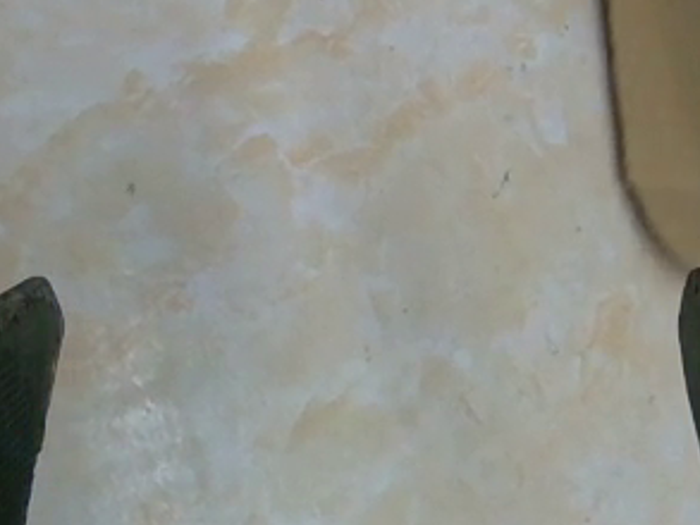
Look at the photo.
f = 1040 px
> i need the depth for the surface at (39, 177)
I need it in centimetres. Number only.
23.1
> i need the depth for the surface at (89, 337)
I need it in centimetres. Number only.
23.3
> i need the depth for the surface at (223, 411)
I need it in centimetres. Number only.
25.0
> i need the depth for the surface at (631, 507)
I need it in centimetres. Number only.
32.6
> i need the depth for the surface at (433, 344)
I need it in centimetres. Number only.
28.9
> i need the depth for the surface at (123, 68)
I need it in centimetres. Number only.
24.6
